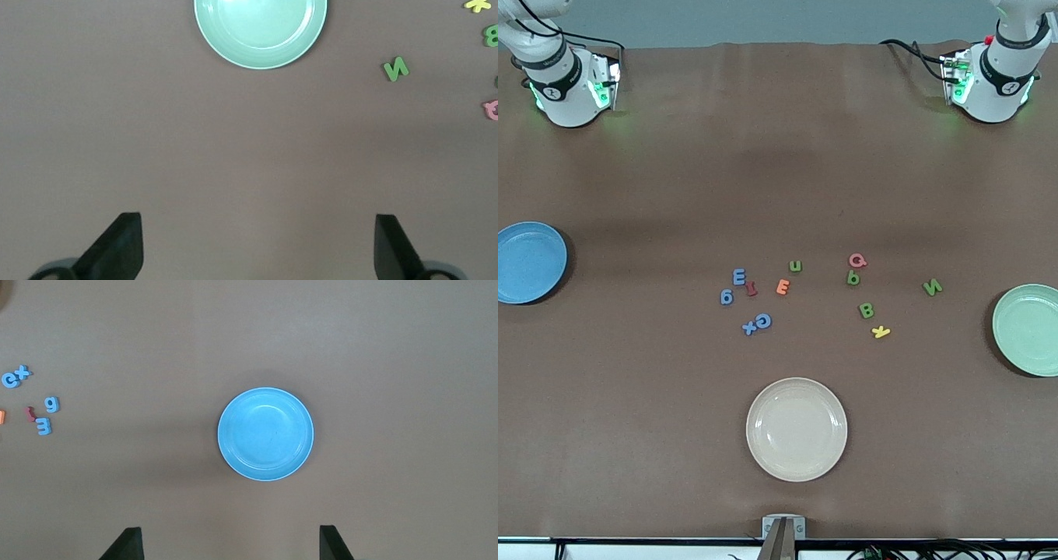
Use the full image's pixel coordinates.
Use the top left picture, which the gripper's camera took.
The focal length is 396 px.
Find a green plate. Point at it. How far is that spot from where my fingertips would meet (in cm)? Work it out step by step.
Where the fingertips would meet: at (258, 237), depth ≈ 16.4 cm
Green plate: at (260, 0), depth ≈ 60.9 cm
Ahead = object depth - fingertip depth = 60.9 - 16.4 = 44.5 cm
Right of the fingertips ≈ -2.5 cm
Down from the fingertips ≈ -19.7 cm
Straight-line distance = sqrt(ahead^2 + right^2 + down^2) = sqrt(44.5^2 + (-2.5)^2 + (-19.7)^2) = 48.7 cm
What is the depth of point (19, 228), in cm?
70.1
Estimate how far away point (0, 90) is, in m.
0.66
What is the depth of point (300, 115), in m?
0.64
